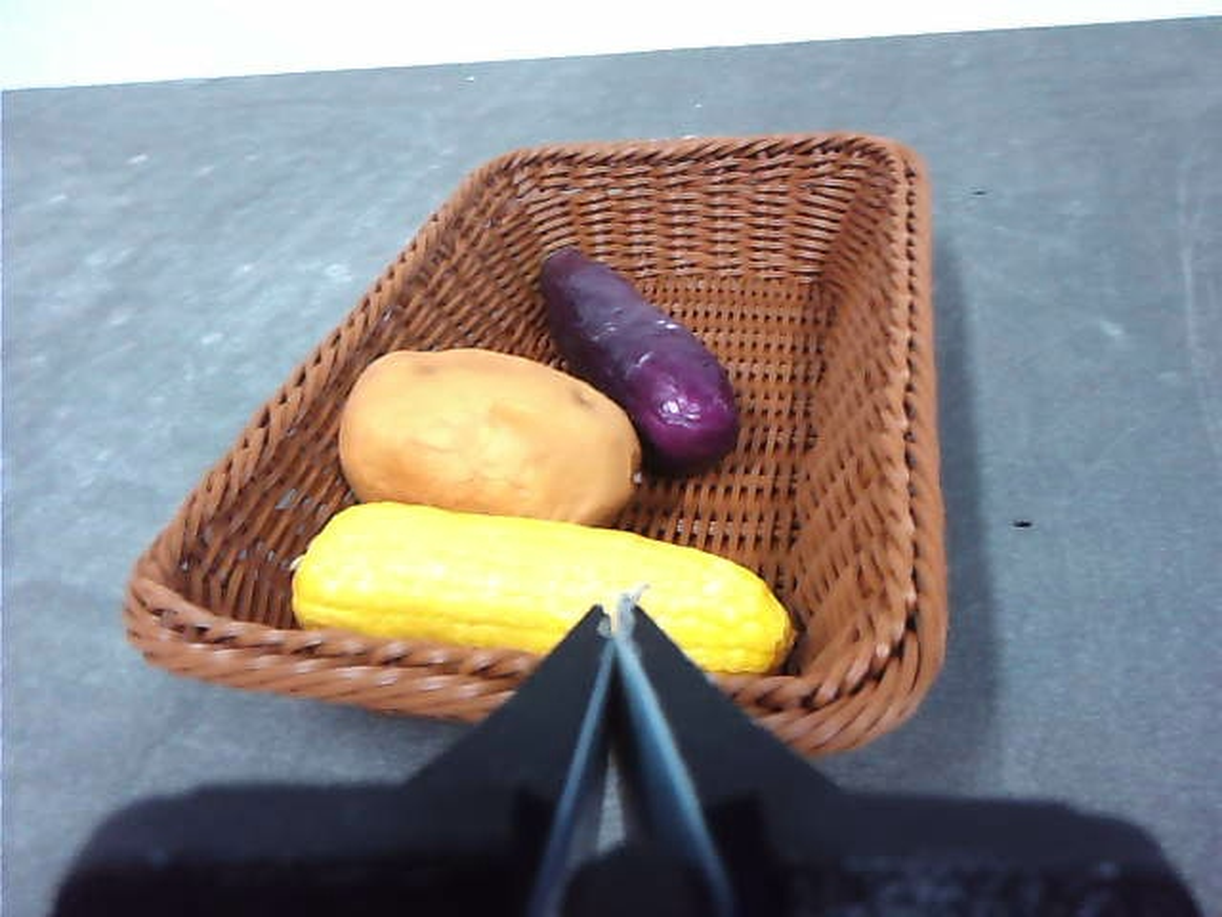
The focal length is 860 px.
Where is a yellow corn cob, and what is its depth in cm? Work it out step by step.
Pixel: (392, 568)
Edges: (299, 560), (785, 611)
Size in the image = sqrt((785 - 299)^2 + (611 - 560)^2) = 489 px
Actual size ≈ 12.5 cm
Distance = focal length * actual size / size in the image = 860 * 12.5 / 489 = 22.0 cm
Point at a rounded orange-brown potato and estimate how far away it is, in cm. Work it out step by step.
Pixel: (472, 430)
Edges: (343, 417), (637, 447)
Size in the image = sqrt((637 - 343)^2 + (447 - 417)^2) = 296 px
Actual size ≈ 8.6 cm
Distance = focal length * actual size / size in the image = 860 * 8.6 / 296 = 25.0 cm
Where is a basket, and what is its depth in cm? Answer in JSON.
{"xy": [783, 247], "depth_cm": 38.0}
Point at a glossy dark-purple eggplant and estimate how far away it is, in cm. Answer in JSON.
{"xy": [617, 342], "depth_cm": 28.6}
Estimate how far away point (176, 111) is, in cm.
70.2
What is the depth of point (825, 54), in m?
0.629
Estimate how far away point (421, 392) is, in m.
0.245
